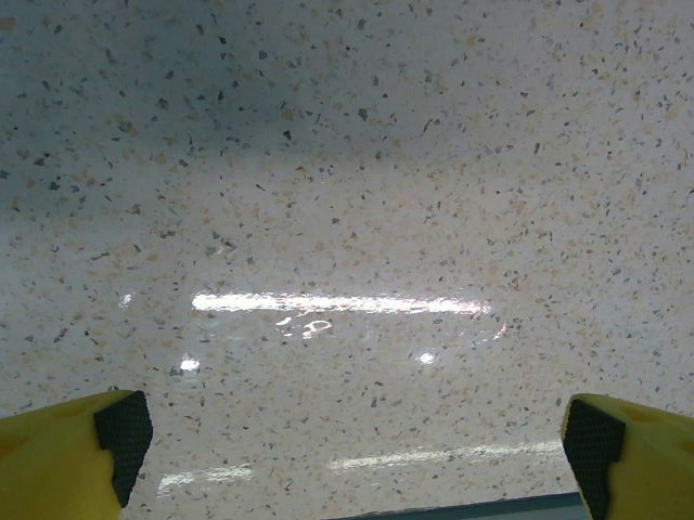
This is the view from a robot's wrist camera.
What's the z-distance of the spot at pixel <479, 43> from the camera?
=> 15.0 cm.
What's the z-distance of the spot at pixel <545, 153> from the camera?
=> 16.8 cm.
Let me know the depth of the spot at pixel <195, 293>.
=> 15.7 cm.
